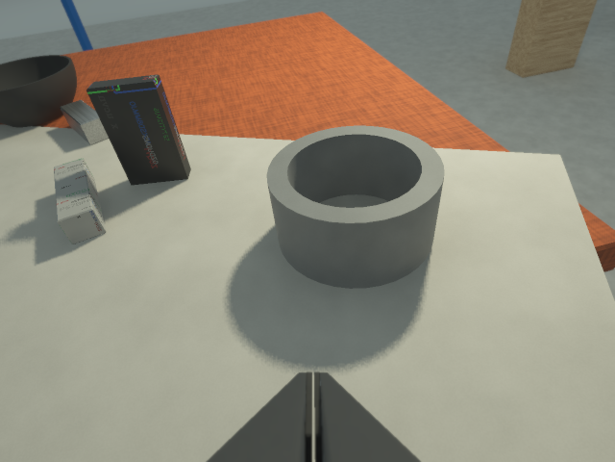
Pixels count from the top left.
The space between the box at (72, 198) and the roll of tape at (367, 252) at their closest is 12.4 centimetres.
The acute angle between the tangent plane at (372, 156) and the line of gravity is 0 degrees.
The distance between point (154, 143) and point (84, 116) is 13.8 centimetres.
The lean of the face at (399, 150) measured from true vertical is 0 degrees.
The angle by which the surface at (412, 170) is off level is 90 degrees.
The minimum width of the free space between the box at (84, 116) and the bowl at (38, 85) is 1.8 centimetres.
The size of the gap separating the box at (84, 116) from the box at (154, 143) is 9.1 centimetres.
